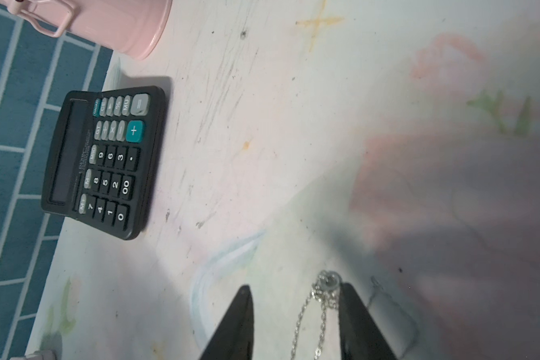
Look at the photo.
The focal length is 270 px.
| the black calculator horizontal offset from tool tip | left: 0.171 m |
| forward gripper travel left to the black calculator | 0.160 m |
